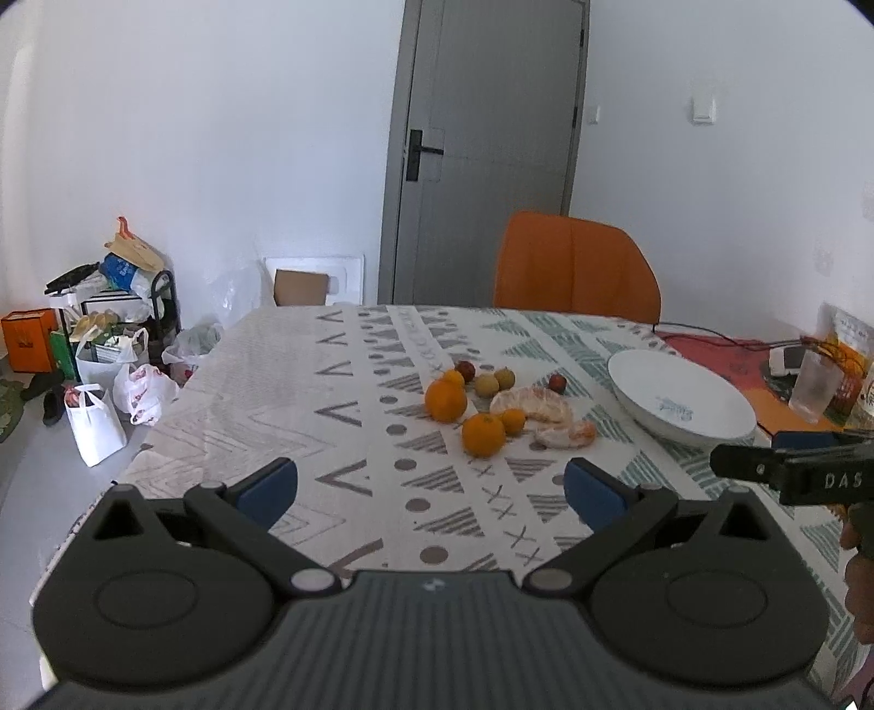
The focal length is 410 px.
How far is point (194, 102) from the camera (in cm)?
127.1
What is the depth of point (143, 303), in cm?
142.7
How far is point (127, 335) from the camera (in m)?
1.32
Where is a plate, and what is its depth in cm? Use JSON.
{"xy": [672, 395], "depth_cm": 46.1}
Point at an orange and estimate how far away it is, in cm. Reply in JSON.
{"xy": [484, 437], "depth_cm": 33.6}
